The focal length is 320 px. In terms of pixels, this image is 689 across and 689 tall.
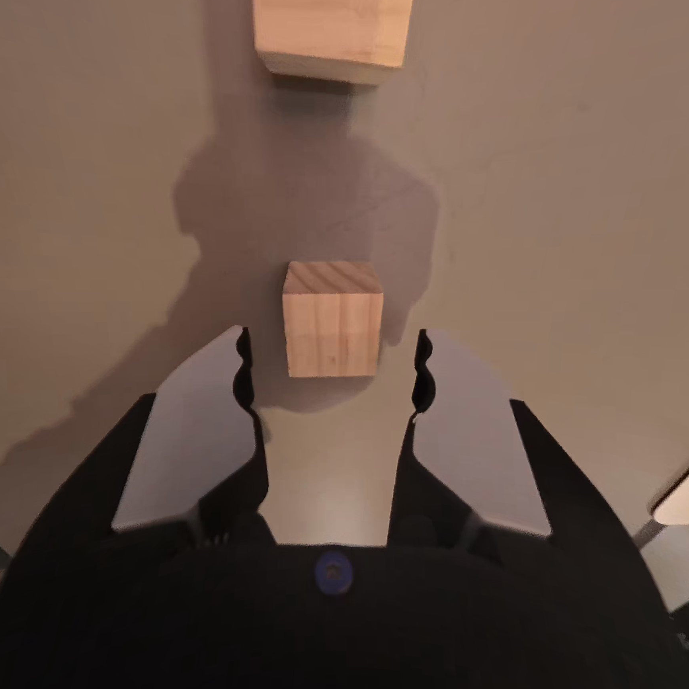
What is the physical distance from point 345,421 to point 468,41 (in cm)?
18.6

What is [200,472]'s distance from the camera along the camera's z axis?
0.218 feet

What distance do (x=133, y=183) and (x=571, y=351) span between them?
0.237 m

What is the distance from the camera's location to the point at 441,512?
2.61 inches

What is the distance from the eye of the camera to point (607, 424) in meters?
0.228

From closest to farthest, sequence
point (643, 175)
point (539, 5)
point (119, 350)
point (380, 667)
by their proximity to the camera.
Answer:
point (380, 667)
point (539, 5)
point (643, 175)
point (119, 350)

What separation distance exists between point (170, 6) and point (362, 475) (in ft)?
0.842

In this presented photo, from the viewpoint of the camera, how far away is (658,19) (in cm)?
11.7

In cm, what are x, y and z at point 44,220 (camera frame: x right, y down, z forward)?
(-12.6, -5.2, 13.2)

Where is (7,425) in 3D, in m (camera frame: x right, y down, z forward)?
(-0.205, 0.050, 0.188)

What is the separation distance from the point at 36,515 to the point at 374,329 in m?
0.304

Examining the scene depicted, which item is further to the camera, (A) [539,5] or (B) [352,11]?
(A) [539,5]

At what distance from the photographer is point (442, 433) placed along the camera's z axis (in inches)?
3.09

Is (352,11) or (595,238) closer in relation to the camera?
(352,11)

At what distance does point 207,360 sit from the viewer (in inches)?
3.98

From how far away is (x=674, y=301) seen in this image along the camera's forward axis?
0.178 metres

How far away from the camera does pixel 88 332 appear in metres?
0.161

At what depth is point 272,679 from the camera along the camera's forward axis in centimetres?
3.8

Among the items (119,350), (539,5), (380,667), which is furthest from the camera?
(119,350)

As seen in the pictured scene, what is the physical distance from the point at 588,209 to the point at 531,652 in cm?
17.0

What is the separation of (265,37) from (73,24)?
0.077 m

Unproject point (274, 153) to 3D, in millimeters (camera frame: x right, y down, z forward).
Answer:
(-28, -75, 128)

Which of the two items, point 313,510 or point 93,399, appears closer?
point 93,399
